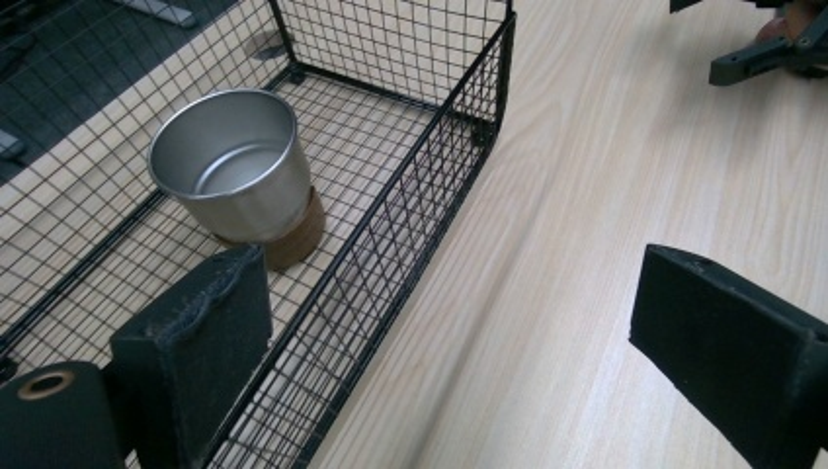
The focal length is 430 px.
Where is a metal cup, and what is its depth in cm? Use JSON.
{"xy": [229, 163], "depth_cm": 27.1}
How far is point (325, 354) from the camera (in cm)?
25.4
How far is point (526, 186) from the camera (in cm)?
31.1
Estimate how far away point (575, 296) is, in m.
0.264
